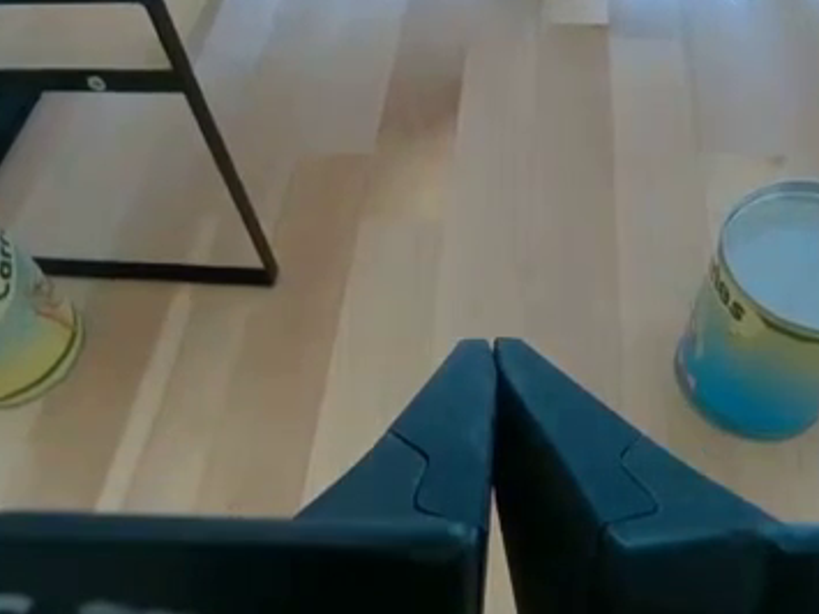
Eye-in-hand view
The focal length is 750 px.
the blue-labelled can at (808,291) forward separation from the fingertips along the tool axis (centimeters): 14.5
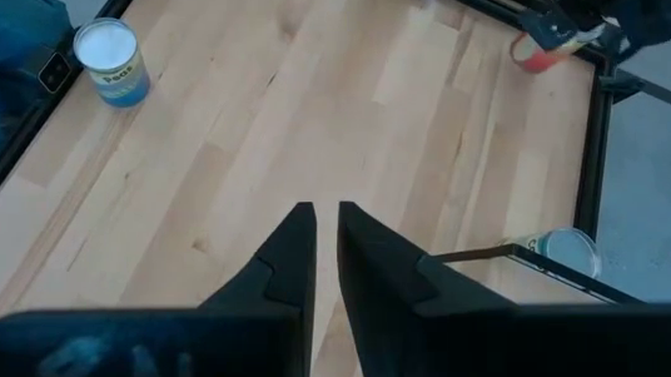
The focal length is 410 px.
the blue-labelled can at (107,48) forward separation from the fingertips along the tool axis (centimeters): 37.7
